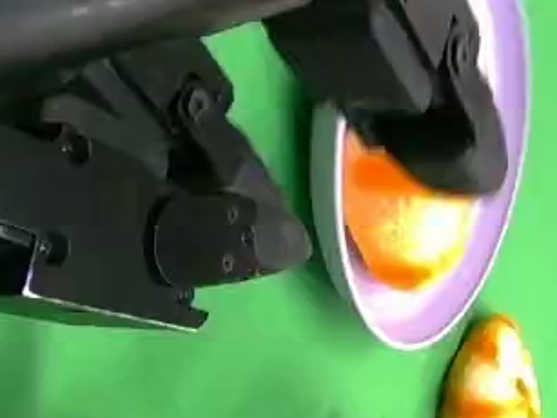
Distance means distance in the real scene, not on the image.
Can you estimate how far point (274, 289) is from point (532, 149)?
300 mm
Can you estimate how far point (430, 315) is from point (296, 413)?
94 mm
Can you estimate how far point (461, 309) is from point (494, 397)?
75 mm
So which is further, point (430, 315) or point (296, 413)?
point (430, 315)
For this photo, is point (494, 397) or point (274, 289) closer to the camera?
point (274, 289)
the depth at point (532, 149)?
504 mm
